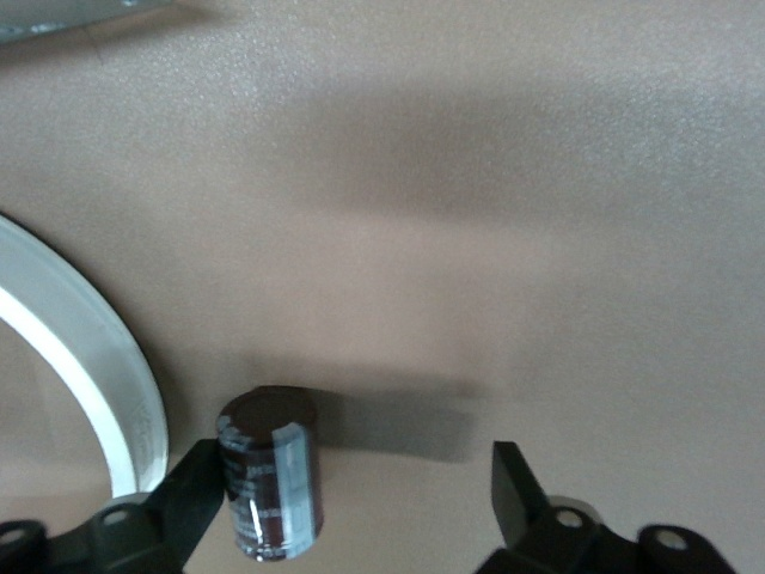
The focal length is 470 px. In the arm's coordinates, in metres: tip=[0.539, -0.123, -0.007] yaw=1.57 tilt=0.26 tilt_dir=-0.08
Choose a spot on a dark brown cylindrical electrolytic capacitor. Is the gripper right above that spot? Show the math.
Dark brown cylindrical electrolytic capacitor: pixel (267, 427)
Where the gripper would land: (357, 464)
Gap right in the picture ≈ -0.024 m
Gap up in the picture ≈ 0.032 m
Picture right, in the arm's axes = (cos(yaw), sin(yaw)) = (cos(1.57), sin(1.57)) = (0.001, 1.000)
Picture up, in the arm's axes = (-sin(yaw), cos(yaw)) = (-1.000, 0.001)
Move = gap right × picture right + gap up × picture up = -0.024 × (0.001, 1.000) + 0.032 × (-1.000, 0.001) = (-0.032, -0.024) m
New position = tip + move = (0.539, -0.123) + (-0.032, -0.024) = (0.507, -0.147) m
Length of the move = √((-0.032)² + (-0.024)²) = 0.040 m
Lined up (within 0.02 m)? 0.040 ≥ 0.02, so no
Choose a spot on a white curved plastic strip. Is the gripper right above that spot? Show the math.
White curved plastic strip: pixel (49, 301)
Where the gripper would land: (357, 464)
Gap right in the picture ≈ -0.080 m
Gap up in the picture ≈ 0.071 m
Picture right, in the arm's axes = (cos(yaw), sin(yaw)) = (cos(1.57), sin(1.57)) = (0.001, 1.000)
Picture up, in the arm's axes = (-sin(yaw), cos(yaw)) = (-1.000, 0.001)
Move = gap right × picture right + gap up × picture up = -0.080 × (0.001, 1.000) + 0.071 × (-1.000, 0.001) = (-0.071, -0.080) m
New position = tip + move = (0.539, -0.123) + (-0.071, -0.080) = (0.468, -0.203) m
Length of the move = √((-0.071)² + (-0.080)²) = 0.107 m
Lined up (within 0.02 m)? 0.107 ≥ 0.02, so no
